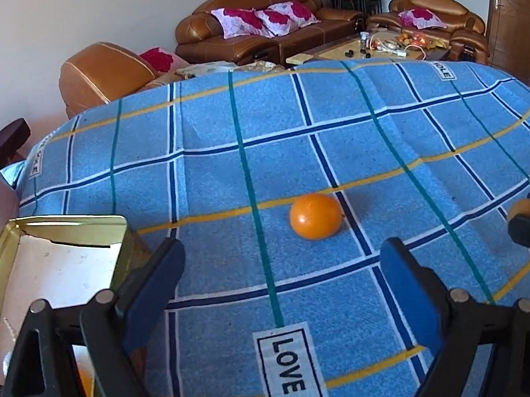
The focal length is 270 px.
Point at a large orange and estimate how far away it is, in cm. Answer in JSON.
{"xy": [314, 215], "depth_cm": 19.3}
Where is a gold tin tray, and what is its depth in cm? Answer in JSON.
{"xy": [77, 231], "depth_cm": 18.6}
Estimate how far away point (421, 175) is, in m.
0.238
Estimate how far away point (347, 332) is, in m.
0.146
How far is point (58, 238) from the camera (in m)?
0.195
